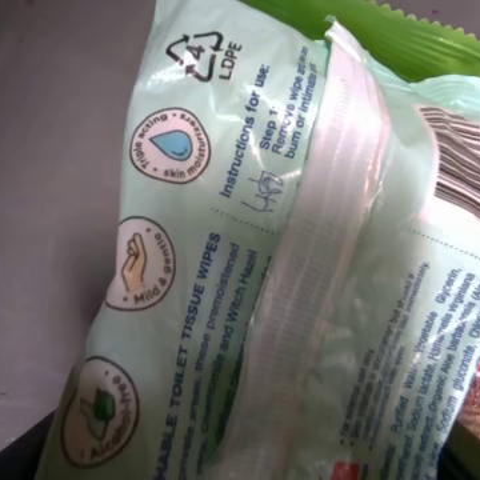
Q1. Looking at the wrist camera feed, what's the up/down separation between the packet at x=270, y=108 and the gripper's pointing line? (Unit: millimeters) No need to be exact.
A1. 61 millimeters up

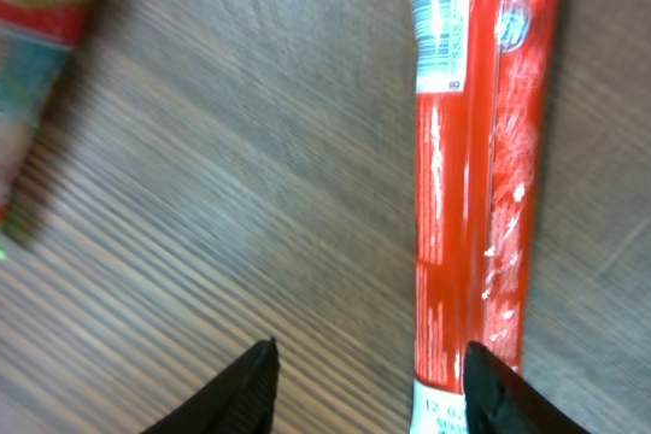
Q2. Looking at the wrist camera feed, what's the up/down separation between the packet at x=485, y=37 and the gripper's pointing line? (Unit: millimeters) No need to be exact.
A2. 71 millimeters up

